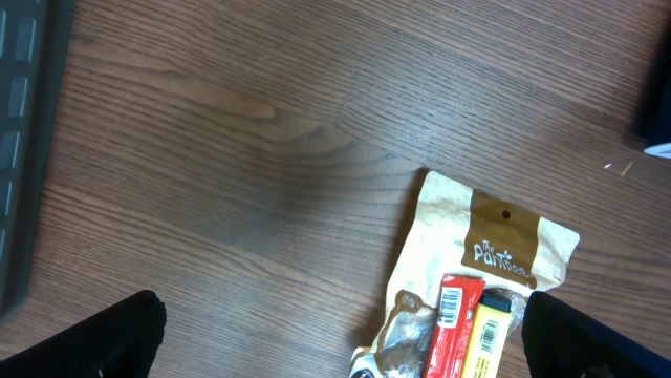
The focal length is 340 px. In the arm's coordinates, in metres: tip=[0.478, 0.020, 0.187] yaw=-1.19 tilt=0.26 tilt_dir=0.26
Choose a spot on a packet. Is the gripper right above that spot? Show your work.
Packet: pixel (478, 237)
Spot straight below the gripper: (329, 184)
Offset right in the image ≈ 0.116 m
Offset up in the image ≈ -0.036 m
Image right, in the arm's axes = (cos(yaw), sin(yaw)) = (cos(-1.19), sin(-1.19)) = (0.372, -0.928)
Image up, in the arm's axes = (-sin(yaw), cos(yaw)) = (0.928, 0.372)
Move = offset right · image right + offset up · image up = 0.116 · (0.372, -0.928) + (-0.036) · (0.928, 0.372) = (0.010, -0.121) m
Target = tip + move = (0.478, 0.020) + (0.010, -0.121) = (0.488, -0.101) m
Length of the move = √(0.010² + (-0.121)²) = 0.121 m
Lined up (within 0.02 m)? 0.121 ≥ 0.02, so no
